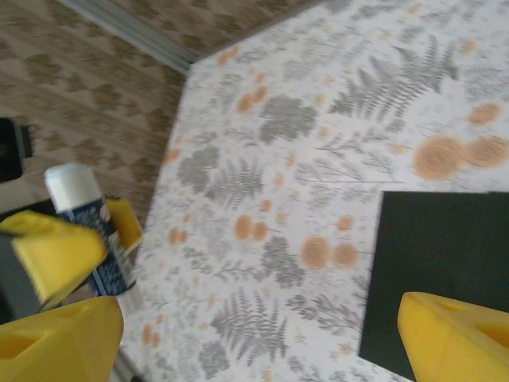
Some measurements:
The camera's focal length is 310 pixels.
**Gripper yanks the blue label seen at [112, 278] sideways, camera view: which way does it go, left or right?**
Right

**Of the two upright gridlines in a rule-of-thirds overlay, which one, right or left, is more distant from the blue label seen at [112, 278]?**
Right

